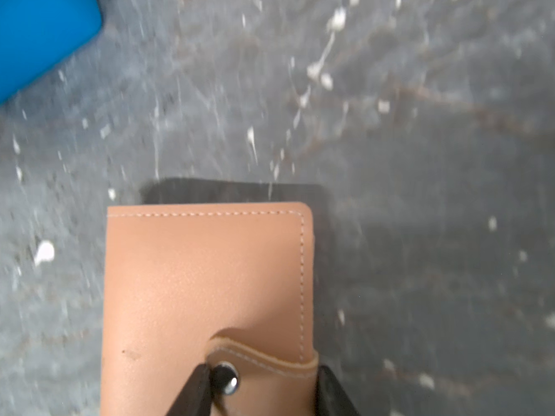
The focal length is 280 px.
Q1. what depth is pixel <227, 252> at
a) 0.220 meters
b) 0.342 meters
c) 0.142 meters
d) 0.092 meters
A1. d

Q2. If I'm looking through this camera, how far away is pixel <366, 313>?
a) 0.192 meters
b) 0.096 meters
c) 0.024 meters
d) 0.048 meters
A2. b

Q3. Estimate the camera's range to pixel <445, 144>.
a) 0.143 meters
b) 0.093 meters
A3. b

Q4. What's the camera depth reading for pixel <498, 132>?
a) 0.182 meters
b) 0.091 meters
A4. b

